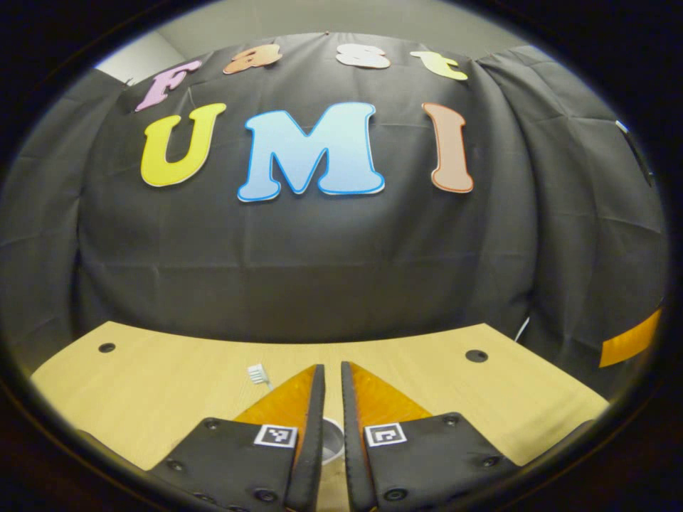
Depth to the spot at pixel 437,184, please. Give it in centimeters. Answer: 59.9 cm
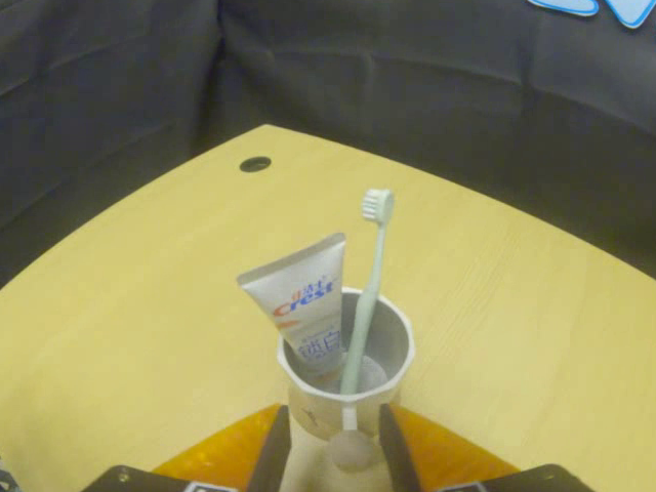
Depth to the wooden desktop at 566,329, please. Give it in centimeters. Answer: 29.3 cm
